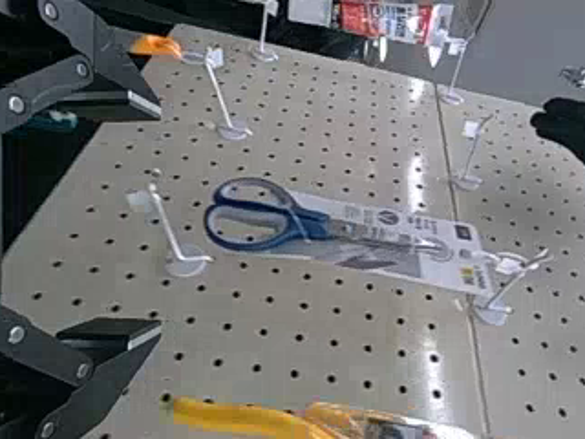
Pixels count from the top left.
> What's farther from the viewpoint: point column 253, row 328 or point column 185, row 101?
point column 185, row 101
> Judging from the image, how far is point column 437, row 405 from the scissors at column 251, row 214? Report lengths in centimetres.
20.9 cm
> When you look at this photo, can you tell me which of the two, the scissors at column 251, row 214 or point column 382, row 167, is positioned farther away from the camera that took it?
point column 382, row 167
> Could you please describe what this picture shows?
A pair of blue-handled scissors on a packaging card hangs from a hook on a pegboard display, with other packaged items and empty hooks around it and dark gripper jaws at the left.
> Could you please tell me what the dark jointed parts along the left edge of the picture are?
Gripper jaws
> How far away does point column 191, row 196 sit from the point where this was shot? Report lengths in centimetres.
39.9 cm
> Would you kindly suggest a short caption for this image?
Blue-handled scissors on a pegboard display
